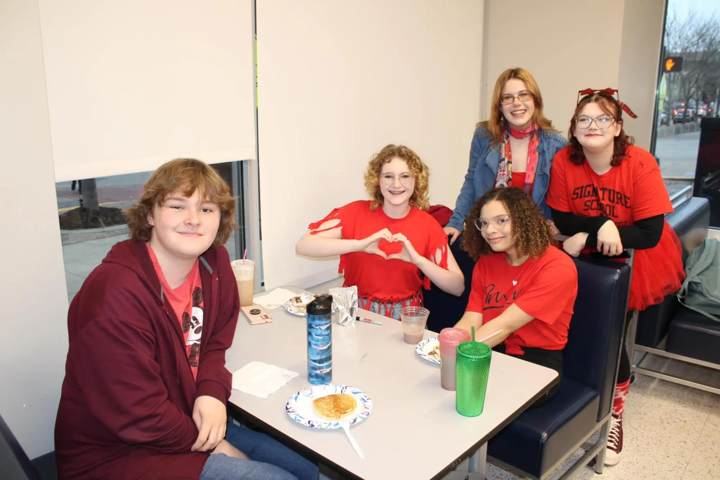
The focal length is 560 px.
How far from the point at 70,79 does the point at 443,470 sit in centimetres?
175

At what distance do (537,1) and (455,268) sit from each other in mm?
2544

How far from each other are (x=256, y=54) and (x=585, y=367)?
191 centimetres

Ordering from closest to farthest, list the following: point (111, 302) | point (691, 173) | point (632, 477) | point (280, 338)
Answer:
point (111, 302)
point (280, 338)
point (632, 477)
point (691, 173)

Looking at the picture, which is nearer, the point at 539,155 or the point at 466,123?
the point at 539,155

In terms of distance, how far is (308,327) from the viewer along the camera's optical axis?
1.53 m

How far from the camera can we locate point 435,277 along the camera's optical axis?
216 centimetres

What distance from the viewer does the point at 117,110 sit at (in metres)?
2.07

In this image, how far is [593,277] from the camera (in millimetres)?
2074

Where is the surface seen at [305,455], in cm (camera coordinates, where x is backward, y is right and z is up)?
(-132, -13, -51)

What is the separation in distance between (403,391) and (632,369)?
6.94ft

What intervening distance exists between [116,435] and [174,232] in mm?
517

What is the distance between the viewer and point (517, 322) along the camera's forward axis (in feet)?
6.31

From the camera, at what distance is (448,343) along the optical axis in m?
1.53

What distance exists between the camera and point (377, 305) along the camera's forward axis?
231 centimetres

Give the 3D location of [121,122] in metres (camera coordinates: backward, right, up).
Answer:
(-2.09, -0.89, 0.44)

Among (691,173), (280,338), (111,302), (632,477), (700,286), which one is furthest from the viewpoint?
(691,173)

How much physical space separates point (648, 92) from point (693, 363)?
78.6 inches

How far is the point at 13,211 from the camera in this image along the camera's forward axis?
1877 millimetres

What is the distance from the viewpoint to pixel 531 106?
2430 millimetres

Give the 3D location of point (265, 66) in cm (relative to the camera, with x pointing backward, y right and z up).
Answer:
(-256, -43, 80)

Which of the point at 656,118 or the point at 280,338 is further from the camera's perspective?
the point at 656,118
